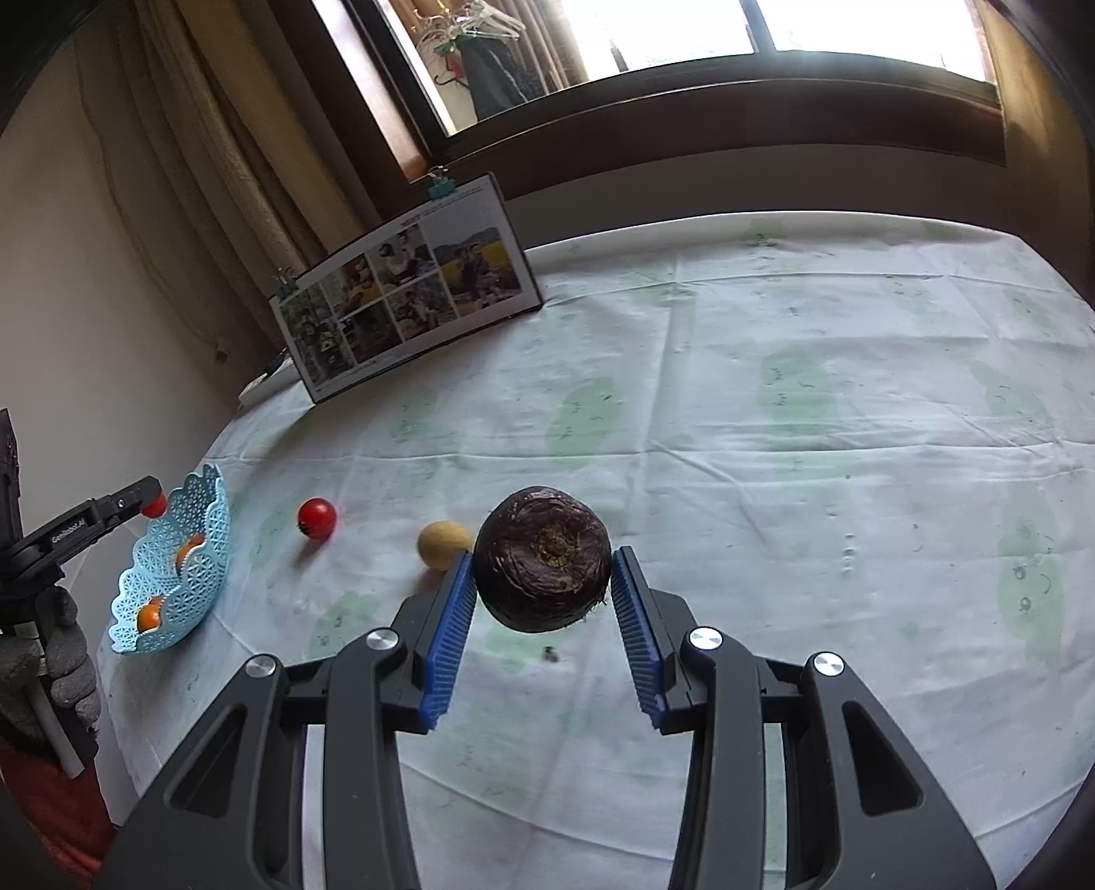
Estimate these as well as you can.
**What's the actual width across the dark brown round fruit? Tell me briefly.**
Approximately 41 mm.

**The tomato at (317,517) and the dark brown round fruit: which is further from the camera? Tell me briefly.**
Probably the tomato.

